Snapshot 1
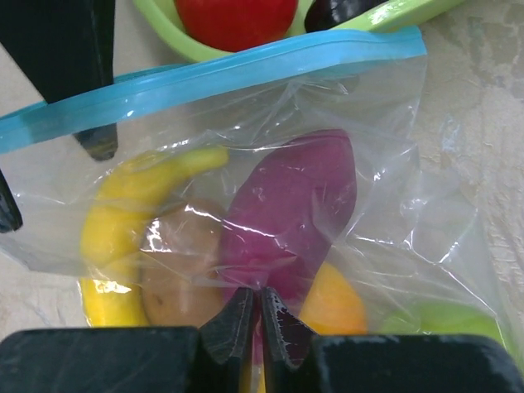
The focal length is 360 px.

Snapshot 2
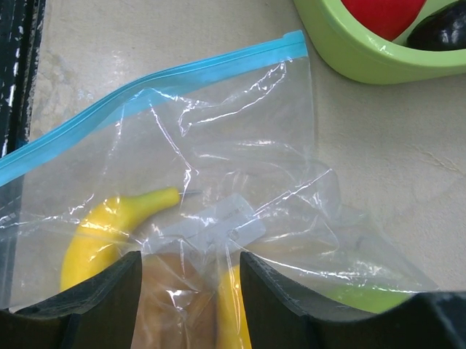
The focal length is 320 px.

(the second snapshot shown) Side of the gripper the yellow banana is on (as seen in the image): left
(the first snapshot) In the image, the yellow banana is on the left.
